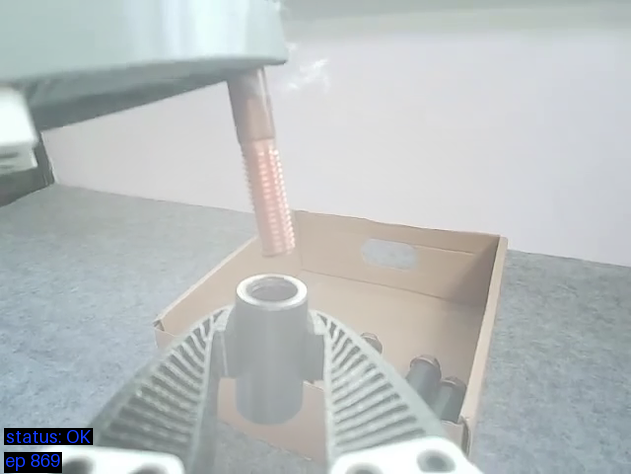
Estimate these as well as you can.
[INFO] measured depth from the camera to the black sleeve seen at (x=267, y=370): 11.3 cm
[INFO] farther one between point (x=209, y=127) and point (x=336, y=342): point (x=209, y=127)
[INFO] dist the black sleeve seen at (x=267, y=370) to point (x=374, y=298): 29.4 cm
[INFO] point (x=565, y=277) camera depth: 42.3 cm
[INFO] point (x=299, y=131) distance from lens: 49.5 cm
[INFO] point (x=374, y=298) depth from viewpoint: 40.0 cm
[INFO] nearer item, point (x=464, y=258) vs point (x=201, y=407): point (x=201, y=407)
